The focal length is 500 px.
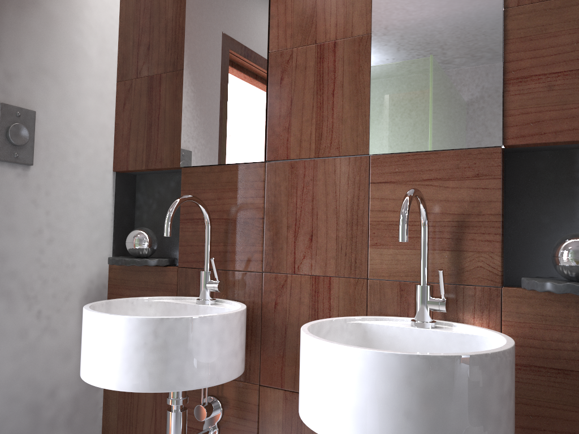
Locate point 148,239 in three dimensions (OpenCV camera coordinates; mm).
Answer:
(-454, 72, 1614)

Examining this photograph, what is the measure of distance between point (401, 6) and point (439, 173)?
0.44m

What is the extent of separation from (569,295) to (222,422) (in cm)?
99

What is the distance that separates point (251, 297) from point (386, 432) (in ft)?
2.28

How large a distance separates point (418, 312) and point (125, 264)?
905 mm

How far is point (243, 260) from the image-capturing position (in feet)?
4.80

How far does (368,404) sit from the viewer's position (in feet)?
2.72

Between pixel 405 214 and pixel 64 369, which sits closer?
pixel 405 214

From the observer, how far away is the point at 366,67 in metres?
1.31

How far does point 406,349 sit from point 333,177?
1.56ft

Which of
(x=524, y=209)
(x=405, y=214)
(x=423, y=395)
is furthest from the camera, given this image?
(x=524, y=209)

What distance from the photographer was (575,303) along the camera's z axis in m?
1.05

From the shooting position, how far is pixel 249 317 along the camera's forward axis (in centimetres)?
144

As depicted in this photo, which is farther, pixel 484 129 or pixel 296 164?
pixel 296 164

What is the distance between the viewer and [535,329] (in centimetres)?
108

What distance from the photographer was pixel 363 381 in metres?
0.84

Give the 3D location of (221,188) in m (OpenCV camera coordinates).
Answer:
(-0.21, -0.09, 1.52)

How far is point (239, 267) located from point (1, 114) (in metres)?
0.79

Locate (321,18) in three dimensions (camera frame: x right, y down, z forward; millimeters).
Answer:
(88, -546, 1381)

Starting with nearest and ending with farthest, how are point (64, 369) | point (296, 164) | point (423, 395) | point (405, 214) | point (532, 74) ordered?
point (423, 395), point (405, 214), point (532, 74), point (296, 164), point (64, 369)

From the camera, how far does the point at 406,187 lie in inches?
48.8

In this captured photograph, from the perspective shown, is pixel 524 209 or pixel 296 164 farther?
pixel 296 164

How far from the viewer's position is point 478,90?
1.16m
